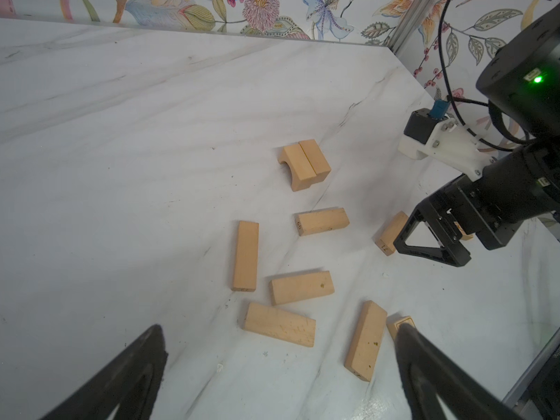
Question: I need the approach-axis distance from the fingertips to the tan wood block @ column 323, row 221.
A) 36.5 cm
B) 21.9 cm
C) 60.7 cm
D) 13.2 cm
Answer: B

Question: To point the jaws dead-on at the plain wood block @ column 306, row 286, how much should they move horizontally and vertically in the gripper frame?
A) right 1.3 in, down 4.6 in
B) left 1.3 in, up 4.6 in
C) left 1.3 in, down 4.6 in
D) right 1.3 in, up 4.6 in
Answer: A

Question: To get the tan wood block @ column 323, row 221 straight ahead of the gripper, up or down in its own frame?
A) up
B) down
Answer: B

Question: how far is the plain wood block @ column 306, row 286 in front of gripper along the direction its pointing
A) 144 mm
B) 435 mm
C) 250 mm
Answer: A

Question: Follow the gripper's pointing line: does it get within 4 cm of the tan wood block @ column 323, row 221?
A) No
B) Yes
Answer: A

